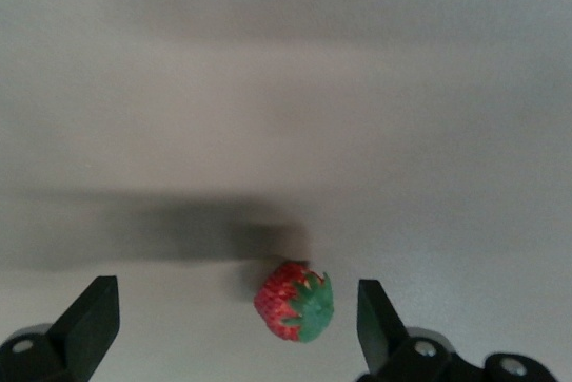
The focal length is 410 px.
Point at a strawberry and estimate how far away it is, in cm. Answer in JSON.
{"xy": [293, 301], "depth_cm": 16.7}
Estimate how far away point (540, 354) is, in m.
0.242
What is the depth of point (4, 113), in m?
0.141
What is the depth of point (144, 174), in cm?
15.8
